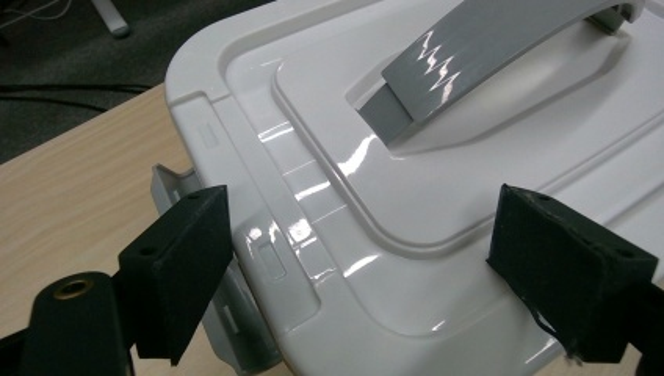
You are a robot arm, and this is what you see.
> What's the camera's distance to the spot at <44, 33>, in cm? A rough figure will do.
138
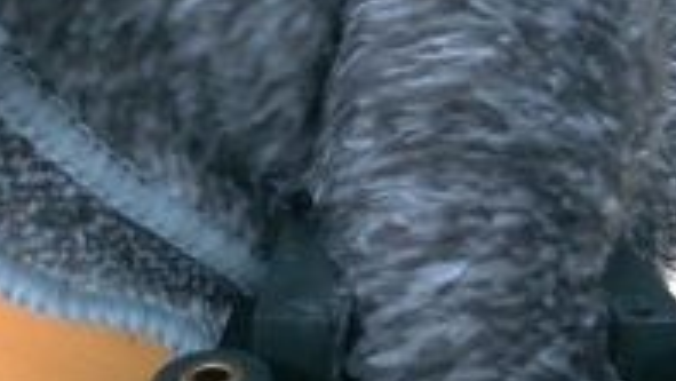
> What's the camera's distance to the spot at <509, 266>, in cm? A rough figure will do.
7
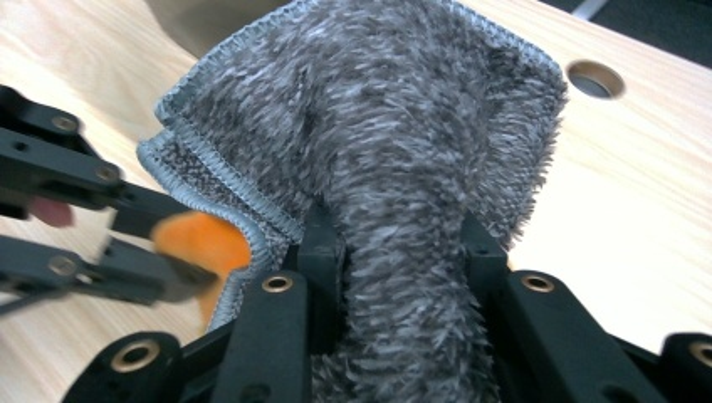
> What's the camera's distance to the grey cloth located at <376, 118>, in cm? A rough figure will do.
9
